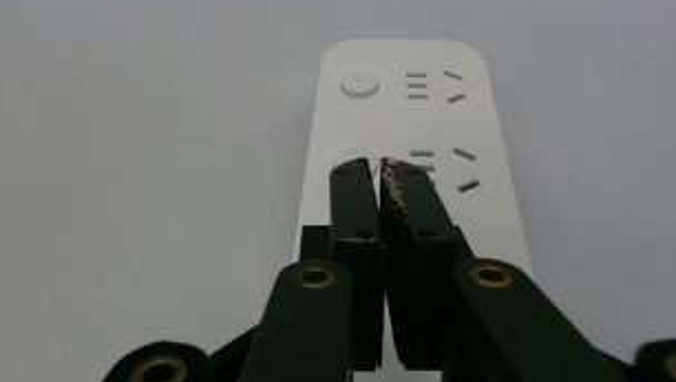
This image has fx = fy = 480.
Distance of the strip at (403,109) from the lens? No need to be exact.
About 17 cm.

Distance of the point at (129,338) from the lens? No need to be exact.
About 15 cm.

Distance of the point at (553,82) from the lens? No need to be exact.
About 23 cm.

